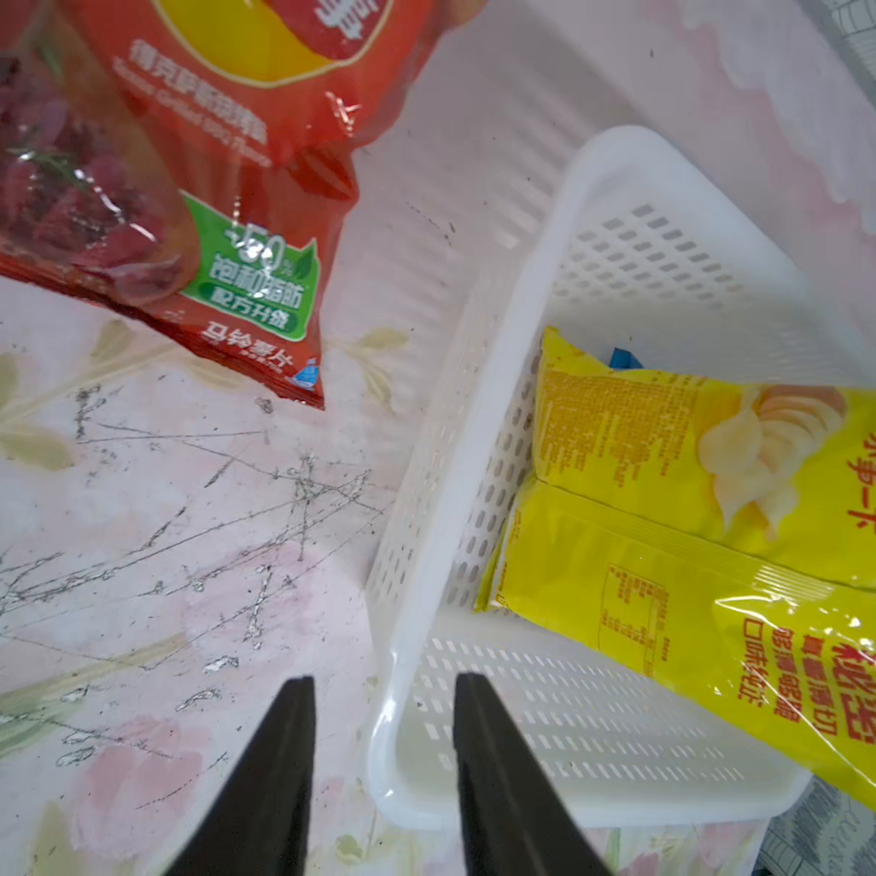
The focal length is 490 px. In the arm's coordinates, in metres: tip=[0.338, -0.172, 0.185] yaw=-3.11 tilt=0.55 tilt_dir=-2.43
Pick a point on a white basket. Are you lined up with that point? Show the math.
White basket: at (450, 454)
Going straight down, the gripper lands at: (240, 491)
Error right in the image ≈ 0.057 m
Error up in the image ≈ 0.030 m
Image right, in the arm's axes = (cos(yaw), sin(yaw)) = (cos(-3.11), sin(-3.11)) = (-1.000, -0.032)
Image up, in the arm's axes = (-sin(yaw), cos(yaw)) = (0.032, -1.000)
Move = error right × image right + error up × image up = 0.057 × (-1.000, -0.032) + 0.030 × (0.032, -1.000) = (-0.056, -0.032) m
Target = tip + move = (0.338, -0.172) + (-0.056, -0.032) = (0.282, -0.204) m
Distance to move = √((-0.056)² + (-0.032)²) = 0.064 m
Lined up (within 0.02 m)? 0.064 ≥ 0.02, so no
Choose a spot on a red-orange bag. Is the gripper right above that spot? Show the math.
Red-orange bag: at (147, 191)
Going straight down, the gripper lands at: (240, 491)
Error right in the image ≈ -0.035 m
Error up in the image ≈ 0.111 m
Image right, in the arm's axes = (cos(yaw), sin(yaw)) = (cos(-3.11), sin(-3.11)) = (-1.000, -0.032)
Image up, in the arm's axes = (-sin(yaw), cos(yaw)) = (0.032, -1.000)
Move = error right × image right + error up × image up = -0.035 × (-1.000, -0.032) + 0.111 × (0.032, -1.000) = (0.039, -0.110) m
Target = tip + move = (0.338, -0.172) + (0.039, -0.110) = (0.377, -0.282) m
Distance to move = √(0.039² + (-0.110)²) = 0.117 m
Lined up (within 0.02 m)? 0.117 ≥ 0.02, so no
